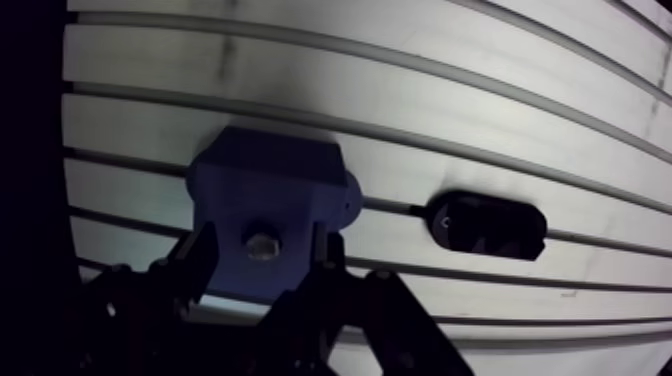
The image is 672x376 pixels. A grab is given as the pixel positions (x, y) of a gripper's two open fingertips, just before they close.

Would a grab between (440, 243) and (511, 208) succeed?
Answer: No

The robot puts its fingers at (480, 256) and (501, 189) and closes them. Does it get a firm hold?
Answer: Yes

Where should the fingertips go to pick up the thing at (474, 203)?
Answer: [[466, 260], [487, 188]]

